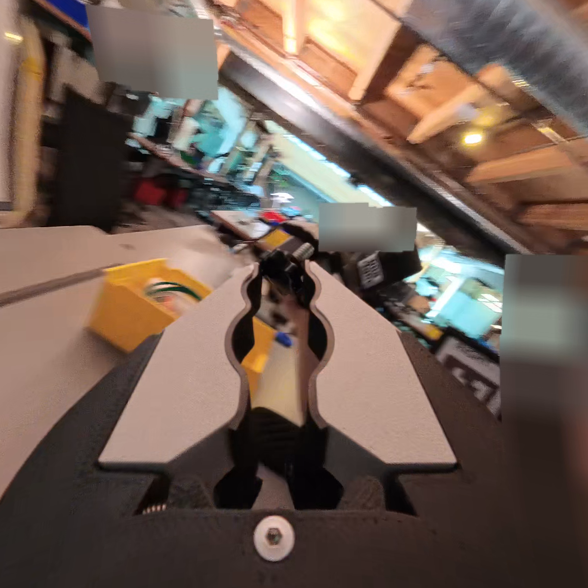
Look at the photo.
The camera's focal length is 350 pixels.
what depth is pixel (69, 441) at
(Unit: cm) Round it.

7 cm

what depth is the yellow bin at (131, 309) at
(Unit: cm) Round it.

52 cm

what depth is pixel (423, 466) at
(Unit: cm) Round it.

6 cm

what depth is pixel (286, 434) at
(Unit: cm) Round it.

58 cm

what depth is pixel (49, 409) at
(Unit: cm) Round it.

37 cm

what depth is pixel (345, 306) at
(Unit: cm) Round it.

11 cm

